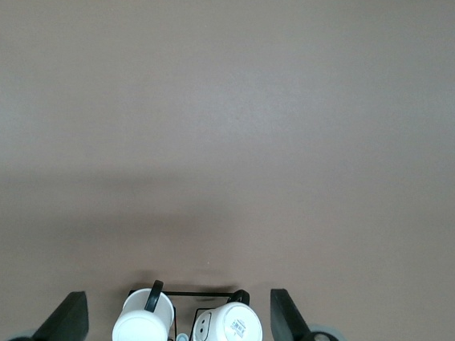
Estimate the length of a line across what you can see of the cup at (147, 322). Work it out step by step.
Actual size ≈ 8.3 cm
Endpoints: (122, 311), (168, 332)
Size in the image = √((168 − 122)² + (332 − 311)²) = 51 px
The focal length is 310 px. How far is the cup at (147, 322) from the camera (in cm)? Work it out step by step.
Distance from the camera = focal length × actual size ÷ size in the image = 310 × 8.3 ÷ 51 = 50.5 cm
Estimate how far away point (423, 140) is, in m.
0.59
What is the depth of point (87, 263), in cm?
63.0
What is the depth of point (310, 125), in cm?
58.5
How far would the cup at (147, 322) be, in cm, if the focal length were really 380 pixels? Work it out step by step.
Distance from the camera = focal length × actual size ÷ size in the image = 380 × 8.3 ÷ 51 = 61.8 cm
